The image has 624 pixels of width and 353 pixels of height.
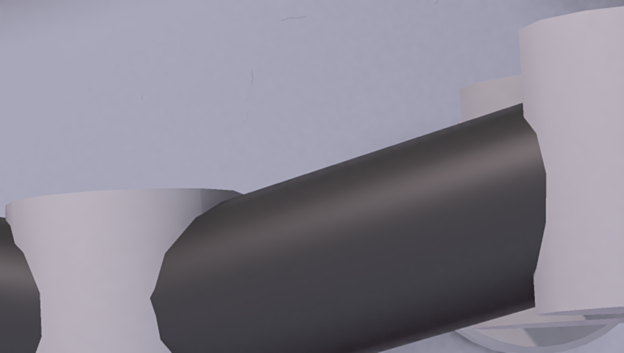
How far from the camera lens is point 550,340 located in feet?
4.210

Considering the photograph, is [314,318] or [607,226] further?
[314,318]

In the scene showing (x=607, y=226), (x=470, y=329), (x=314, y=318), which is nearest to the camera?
(x=607, y=226)

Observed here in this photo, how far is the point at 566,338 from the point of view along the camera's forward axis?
1.284 meters

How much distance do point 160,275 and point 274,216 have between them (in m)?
0.058

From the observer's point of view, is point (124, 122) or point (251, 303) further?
point (124, 122)

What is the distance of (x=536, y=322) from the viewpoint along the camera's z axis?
1096mm

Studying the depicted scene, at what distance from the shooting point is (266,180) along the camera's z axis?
4.330 feet

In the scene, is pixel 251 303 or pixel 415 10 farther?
pixel 415 10

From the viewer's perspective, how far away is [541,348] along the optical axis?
1284mm

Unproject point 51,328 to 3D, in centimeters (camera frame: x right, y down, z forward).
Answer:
(-11.2, 6.5, 102.1)

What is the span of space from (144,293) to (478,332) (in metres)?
0.314

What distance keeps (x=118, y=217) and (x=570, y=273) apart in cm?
20.6

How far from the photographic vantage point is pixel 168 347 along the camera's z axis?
101.5cm

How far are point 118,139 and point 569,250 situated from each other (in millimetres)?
446

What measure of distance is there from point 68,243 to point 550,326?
0.274m

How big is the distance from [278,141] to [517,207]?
39.1 centimetres

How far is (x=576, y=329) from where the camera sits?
1.285 meters

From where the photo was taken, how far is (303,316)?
0.991 m

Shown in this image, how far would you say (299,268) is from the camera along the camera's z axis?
986 millimetres

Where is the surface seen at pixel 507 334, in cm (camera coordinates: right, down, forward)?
(10.6, 8.6, 128.3)

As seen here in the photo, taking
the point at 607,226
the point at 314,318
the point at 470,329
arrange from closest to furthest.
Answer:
the point at 607,226, the point at 314,318, the point at 470,329

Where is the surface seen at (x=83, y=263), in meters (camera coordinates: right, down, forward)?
(-0.098, 0.037, 1.017)
